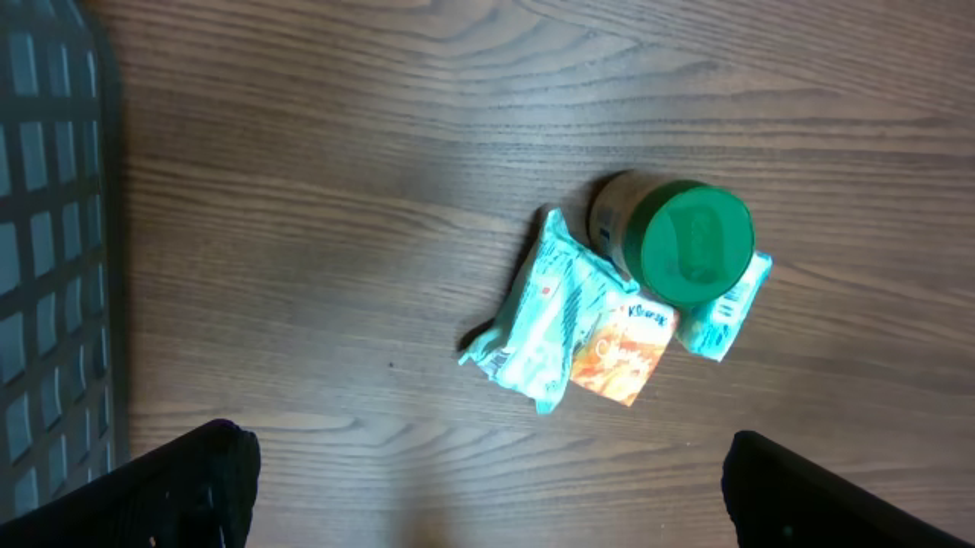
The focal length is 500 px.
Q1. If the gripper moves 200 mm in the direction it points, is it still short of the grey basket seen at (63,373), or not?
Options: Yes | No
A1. No

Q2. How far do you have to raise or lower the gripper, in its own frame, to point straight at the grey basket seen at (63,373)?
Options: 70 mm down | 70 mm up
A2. 70 mm down

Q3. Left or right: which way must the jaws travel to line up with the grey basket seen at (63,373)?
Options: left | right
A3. left

